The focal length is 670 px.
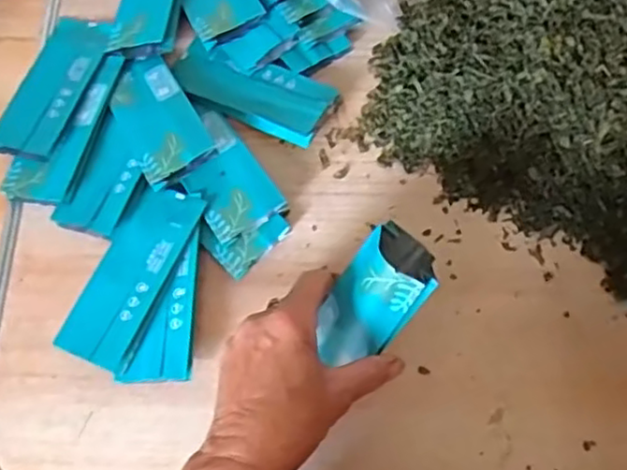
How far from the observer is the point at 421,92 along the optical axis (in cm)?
50.0

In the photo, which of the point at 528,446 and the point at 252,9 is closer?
the point at 528,446

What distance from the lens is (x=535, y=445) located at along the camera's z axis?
435 millimetres

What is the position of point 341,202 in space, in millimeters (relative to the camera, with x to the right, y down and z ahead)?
(21, -24, 497)

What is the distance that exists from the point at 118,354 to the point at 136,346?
1.2 cm

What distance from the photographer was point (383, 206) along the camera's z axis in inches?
19.57

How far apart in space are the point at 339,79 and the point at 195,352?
0.793ft

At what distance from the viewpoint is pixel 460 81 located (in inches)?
19.09

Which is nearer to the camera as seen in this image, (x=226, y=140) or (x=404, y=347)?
(x=404, y=347)

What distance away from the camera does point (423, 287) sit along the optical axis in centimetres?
35.9

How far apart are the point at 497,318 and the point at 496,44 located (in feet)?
0.65

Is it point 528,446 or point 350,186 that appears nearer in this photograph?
point 528,446

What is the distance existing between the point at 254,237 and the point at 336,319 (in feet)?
0.33

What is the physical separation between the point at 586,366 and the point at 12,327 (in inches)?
15.65

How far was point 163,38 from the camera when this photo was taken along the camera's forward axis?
1.713 feet

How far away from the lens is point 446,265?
1.567 ft

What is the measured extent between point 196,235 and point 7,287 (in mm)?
144

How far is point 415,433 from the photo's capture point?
1.446 ft

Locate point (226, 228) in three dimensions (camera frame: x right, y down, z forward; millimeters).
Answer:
(-62, -4, 476)

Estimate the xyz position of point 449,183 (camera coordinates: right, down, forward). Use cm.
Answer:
(10.2, -3.8, 49.9)

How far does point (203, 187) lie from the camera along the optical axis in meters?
0.49
